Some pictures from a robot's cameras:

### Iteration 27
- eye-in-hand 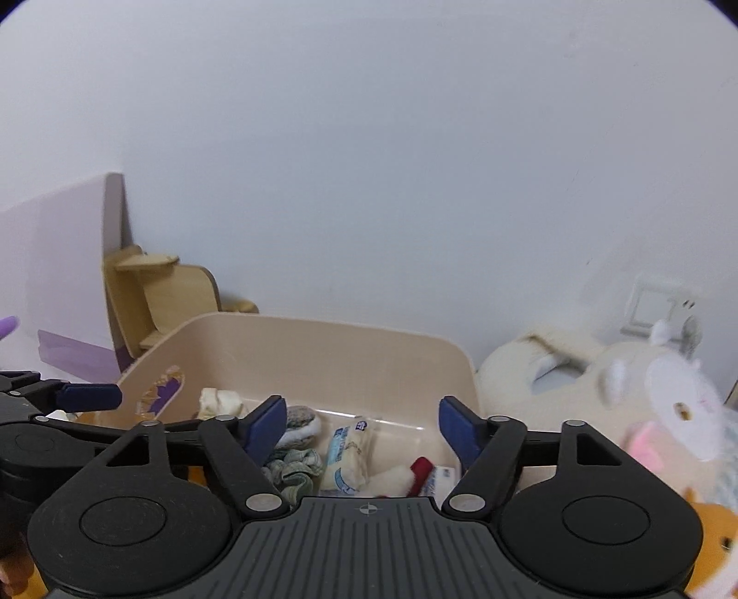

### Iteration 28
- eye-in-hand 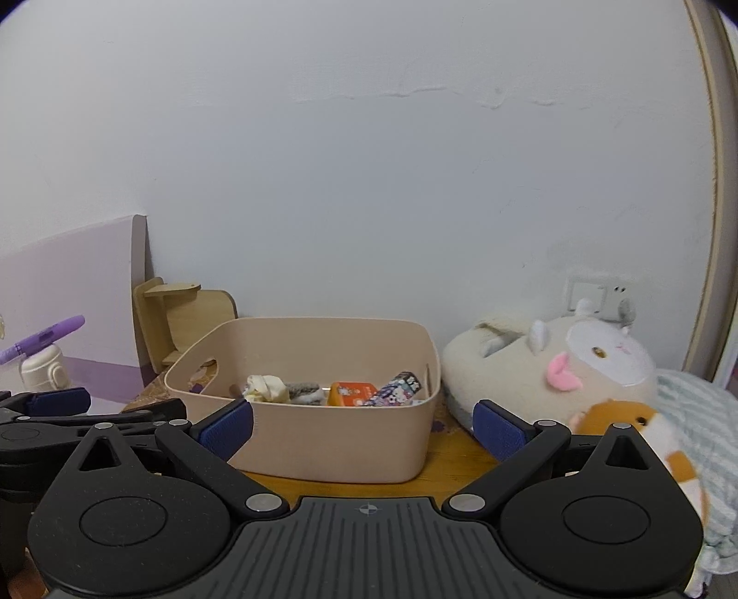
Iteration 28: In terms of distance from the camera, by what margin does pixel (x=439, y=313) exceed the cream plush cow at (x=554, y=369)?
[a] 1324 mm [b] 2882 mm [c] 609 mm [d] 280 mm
[d]
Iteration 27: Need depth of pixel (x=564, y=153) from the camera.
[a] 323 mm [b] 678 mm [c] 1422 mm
[a]
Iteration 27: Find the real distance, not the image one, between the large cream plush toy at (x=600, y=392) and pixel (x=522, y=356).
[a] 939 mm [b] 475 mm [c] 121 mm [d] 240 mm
[c]
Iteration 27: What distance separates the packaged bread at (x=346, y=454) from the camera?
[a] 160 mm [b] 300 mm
[b]
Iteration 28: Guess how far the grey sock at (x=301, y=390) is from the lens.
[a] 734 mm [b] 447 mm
[b]
